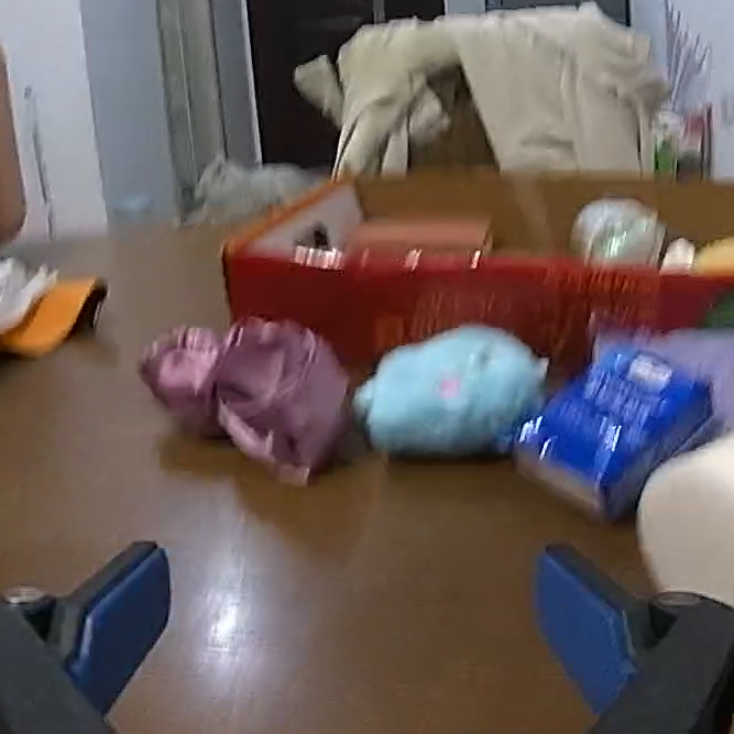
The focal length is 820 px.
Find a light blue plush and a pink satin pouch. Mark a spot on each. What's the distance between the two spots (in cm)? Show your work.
Light blue plush: at (448, 392), depth ≈ 36.2 cm
Pink satin pouch: at (250, 392), depth ≈ 36.6 cm
Difference in the image plane ≈ 8.8 cm
Depth difference = 36.6 − 36.2 = 0.4 cm
Distance = √(difference in the image plane² + depth difference²) = √(8.8² + 0.4²) = 8.8 cm
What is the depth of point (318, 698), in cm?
24.5
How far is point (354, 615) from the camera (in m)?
0.280
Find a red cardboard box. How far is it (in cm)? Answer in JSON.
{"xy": [519, 298], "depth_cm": 41.5}
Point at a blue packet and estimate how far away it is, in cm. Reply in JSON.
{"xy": [619, 425], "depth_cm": 32.2}
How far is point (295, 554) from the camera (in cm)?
31.6
